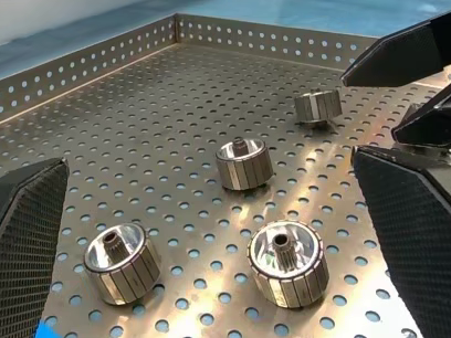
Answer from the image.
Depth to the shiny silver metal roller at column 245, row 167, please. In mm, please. The shiny silver metal roller at column 245, row 167 lies at roughly 294 millimetres from the camera.
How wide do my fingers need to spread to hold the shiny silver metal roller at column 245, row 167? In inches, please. The real-world width of the shiny silver metal roller at column 245, row 167 is close to 1.5 inches.
